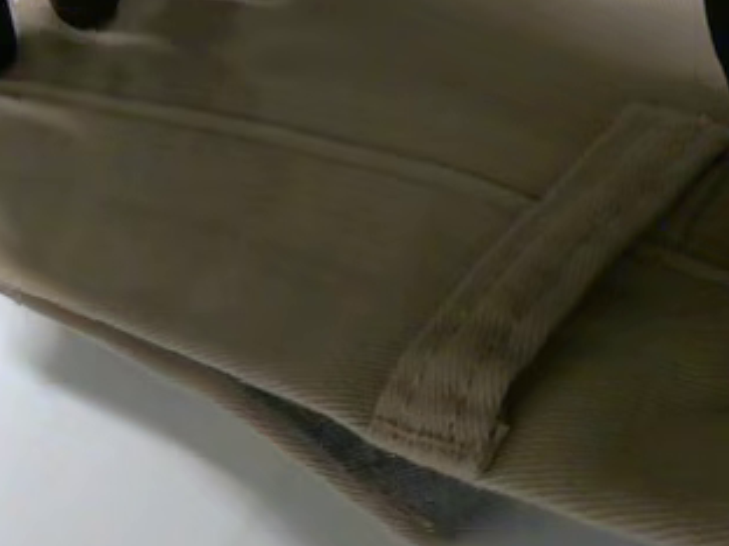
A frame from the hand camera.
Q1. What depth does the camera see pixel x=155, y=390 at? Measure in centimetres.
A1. 18.7

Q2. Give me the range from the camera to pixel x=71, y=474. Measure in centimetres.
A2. 18.5

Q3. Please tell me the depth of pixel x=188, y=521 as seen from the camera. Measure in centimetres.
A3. 16.1

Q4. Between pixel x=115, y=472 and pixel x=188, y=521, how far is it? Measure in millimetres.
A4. 25

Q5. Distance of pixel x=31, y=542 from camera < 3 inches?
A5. no

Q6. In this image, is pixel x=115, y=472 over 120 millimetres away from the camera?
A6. yes

